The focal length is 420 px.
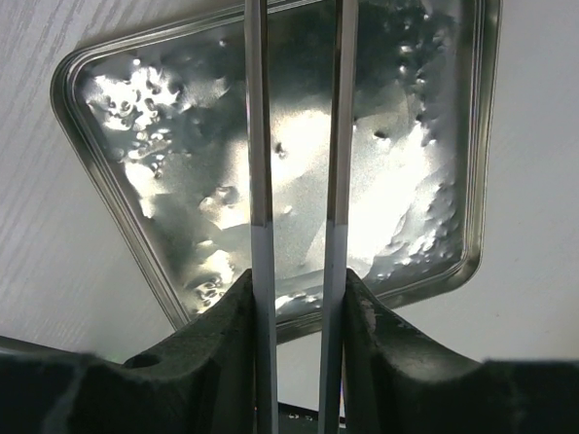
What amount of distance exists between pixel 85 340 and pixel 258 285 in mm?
173

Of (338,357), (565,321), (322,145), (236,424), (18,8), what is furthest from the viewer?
(565,321)

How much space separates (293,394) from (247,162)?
195mm

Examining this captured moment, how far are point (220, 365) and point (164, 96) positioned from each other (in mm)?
136

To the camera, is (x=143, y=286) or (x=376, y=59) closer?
(x=376, y=59)

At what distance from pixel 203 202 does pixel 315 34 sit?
0.092 meters

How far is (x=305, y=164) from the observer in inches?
8.08

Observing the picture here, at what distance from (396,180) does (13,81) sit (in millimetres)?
175

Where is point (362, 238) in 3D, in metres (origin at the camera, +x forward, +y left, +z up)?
(0.238, -0.041, -0.012)

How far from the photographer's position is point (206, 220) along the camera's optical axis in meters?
0.213

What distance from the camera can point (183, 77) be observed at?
0.570 ft

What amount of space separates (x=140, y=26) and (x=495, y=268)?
0.250 m

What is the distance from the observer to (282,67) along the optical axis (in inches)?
7.02

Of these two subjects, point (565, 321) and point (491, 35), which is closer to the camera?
point (491, 35)

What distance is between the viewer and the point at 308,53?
0.177 meters

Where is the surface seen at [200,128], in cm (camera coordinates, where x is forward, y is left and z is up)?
(18.7, 3.9, 3.9)

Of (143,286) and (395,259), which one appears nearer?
(143,286)

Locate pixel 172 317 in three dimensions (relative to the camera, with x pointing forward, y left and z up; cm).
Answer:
(24.0, 6.6, -5.7)

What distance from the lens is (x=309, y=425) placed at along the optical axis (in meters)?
0.332

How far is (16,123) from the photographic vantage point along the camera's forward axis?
17.3 cm

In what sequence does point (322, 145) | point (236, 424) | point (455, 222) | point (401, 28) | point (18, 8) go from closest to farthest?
point (236, 424), point (18, 8), point (401, 28), point (322, 145), point (455, 222)

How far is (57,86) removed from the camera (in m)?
0.165

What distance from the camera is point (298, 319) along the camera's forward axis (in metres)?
0.263
